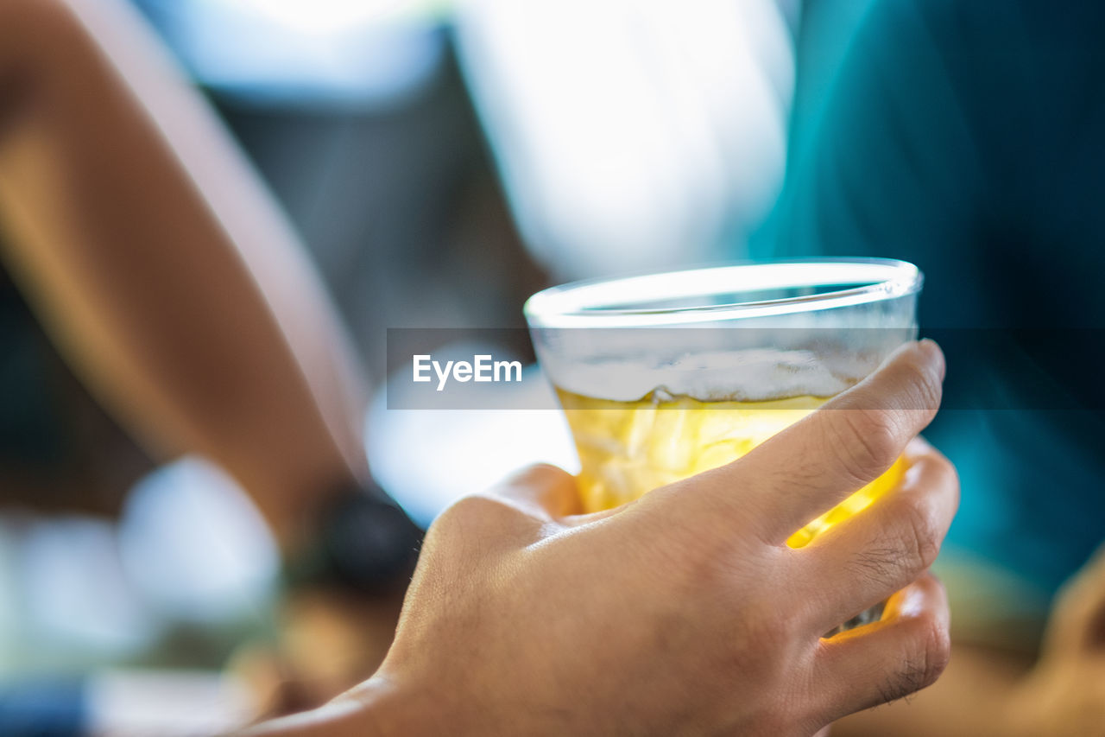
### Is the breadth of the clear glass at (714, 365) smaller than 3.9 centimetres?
no

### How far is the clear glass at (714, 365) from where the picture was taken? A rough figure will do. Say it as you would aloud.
twenty centimetres

